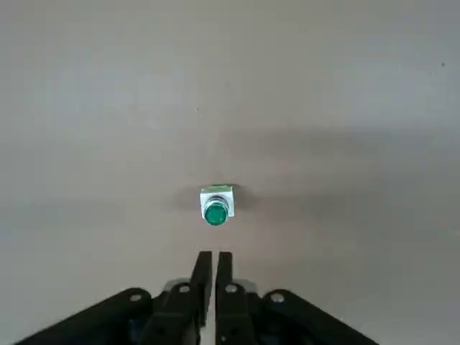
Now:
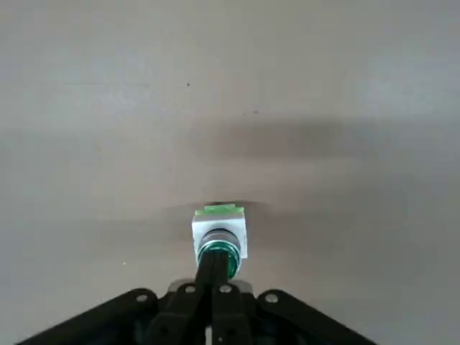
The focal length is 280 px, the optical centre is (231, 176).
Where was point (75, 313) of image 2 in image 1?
[120, 260]
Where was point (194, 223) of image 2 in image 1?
[201, 194]
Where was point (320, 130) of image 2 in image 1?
[282, 138]
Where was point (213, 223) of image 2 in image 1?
[213, 194]
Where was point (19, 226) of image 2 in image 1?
[86, 201]
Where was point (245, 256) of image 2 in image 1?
[232, 215]
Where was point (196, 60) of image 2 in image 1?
[202, 94]
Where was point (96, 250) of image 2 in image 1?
[136, 217]
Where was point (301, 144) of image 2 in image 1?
[269, 147]
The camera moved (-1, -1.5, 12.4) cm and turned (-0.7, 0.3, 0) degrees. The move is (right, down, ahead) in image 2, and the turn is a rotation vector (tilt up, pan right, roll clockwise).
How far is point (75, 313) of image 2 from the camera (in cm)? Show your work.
In image 1: (120, 260)
Lens distortion: small
With the camera's turn undone = (120, 260) rotated by (0.7, -0.3, 0) degrees = (119, 256)
Parallax in y = 256 − 313 = -57 px
Pixels from centre = 256 − 176 = 80 px
Depth = (focal length × move down − pixels from centre × move ahead) / parallax = (280 × (-1.5) − 80 × 12.4) / (-57) = (-420 − 992) / (-57) = -1412 / (-57) = 24.8 cm
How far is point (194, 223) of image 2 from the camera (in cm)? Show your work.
In image 1: (201, 194)
Lens distortion: small
With the camera's turn undone = (201, 194) rotated by (0.7, -0.3, 0) degrees = (200, 191)
Parallax in y = 191 − 223 = -32 px
Pixels from centre = 191 − 176 = 15 px
Depth = (focal length × move down − pixels from centre × move ahead) / parallax = (280 × (-1.5) − 15 × 12.4) / (-32) = (-420 − 186) / (-32) = -606 / (-32) = 18.9 cm
